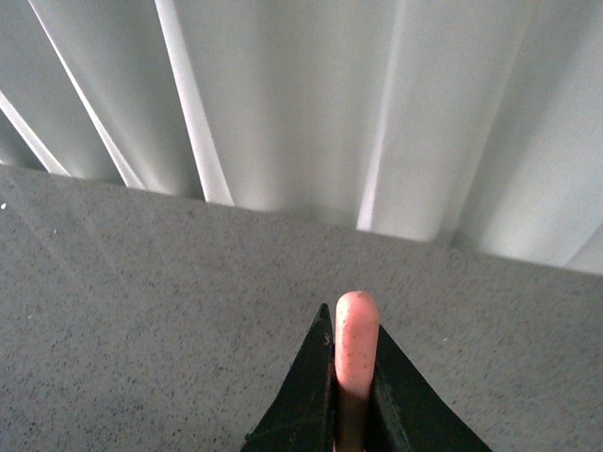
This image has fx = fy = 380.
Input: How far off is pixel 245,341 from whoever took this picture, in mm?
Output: 353 millimeters
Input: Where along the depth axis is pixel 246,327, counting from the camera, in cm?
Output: 36.3 centimeters
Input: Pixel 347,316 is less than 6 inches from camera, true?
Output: yes
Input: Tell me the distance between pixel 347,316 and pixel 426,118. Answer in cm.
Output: 27.6 centimeters
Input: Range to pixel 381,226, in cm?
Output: 42.4 centimeters
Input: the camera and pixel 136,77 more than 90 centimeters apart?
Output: no
